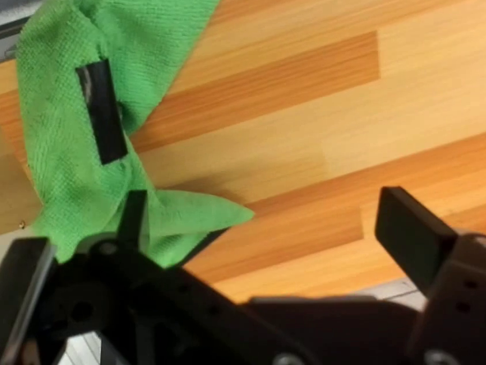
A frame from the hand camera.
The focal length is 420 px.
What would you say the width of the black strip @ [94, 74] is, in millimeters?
Approximately 14mm

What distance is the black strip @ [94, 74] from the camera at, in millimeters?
Approximately 206mm

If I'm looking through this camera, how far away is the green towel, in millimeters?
Approximately 212mm

